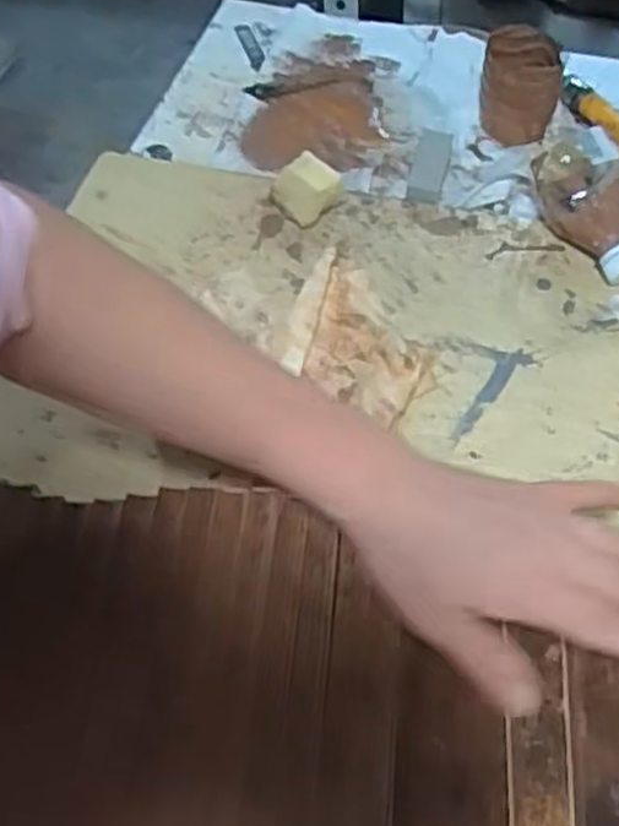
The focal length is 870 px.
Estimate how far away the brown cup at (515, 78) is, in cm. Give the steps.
Endpoints: (524, 24), (511, 147)
Physical size ~ 10.3 cm
Size in pixels = sqrt((524 - 511)**2 + (147 - 24)**2) = 124 px
Depth = focal length * physical size / size in pixels = 870 * 10.3 / 124 = 72.3 cm
